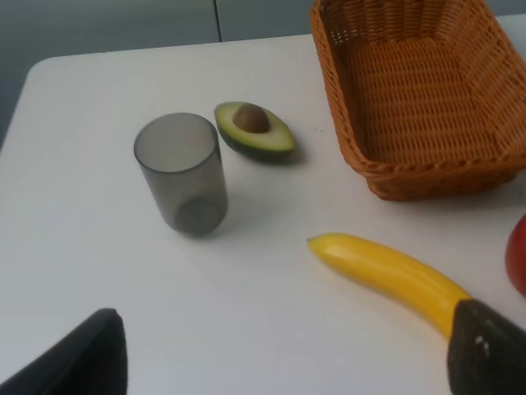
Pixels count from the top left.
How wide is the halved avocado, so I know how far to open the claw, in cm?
5.1

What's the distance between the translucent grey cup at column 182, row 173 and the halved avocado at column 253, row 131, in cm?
13.3

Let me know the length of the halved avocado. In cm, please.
8.9

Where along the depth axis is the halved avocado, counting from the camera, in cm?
49.8

